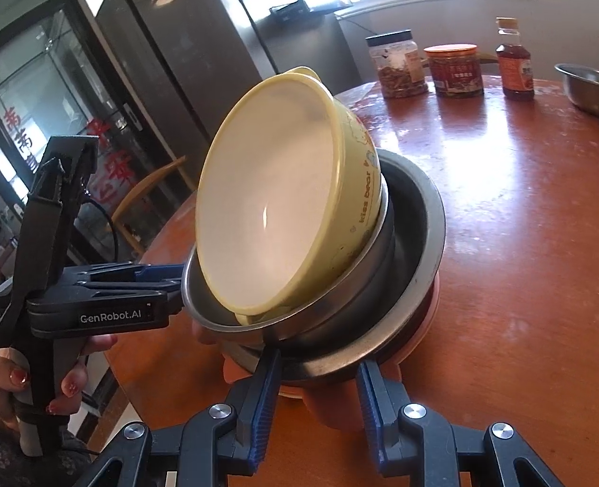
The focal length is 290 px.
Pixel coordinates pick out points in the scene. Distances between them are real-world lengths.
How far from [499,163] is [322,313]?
26.4 centimetres

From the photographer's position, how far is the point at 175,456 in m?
0.059

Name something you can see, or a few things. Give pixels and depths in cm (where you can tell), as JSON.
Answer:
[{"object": "steel bowl", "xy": [326, 306], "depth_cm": 11.2}, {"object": "round wooden table", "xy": [540, 287], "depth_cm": 14.0}, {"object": "yellow bowl", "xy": [288, 201], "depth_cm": 16.2}, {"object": "wider grey metal plate", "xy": [421, 258]}]

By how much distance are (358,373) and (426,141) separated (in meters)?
0.326

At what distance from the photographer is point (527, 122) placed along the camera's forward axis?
289 mm

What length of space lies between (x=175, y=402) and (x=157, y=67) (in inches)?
55.90

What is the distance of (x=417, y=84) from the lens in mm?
479

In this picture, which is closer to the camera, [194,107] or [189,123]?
[194,107]

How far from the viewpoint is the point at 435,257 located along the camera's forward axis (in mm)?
112

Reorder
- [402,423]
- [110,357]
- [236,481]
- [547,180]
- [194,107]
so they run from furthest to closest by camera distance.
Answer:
[194,107] → [110,357] → [547,180] → [236,481] → [402,423]

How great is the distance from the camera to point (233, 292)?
0.138 m

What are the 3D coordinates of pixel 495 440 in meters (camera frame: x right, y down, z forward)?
(0.052, 0.051, 0.052)

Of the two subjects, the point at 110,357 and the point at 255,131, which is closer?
the point at 255,131

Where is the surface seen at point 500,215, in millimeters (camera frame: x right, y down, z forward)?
(162, -28, 197)

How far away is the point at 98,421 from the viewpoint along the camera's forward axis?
118.3 centimetres

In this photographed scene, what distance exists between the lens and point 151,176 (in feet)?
3.960

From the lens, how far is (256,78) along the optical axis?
869 mm

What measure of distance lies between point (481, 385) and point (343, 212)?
0.118 metres
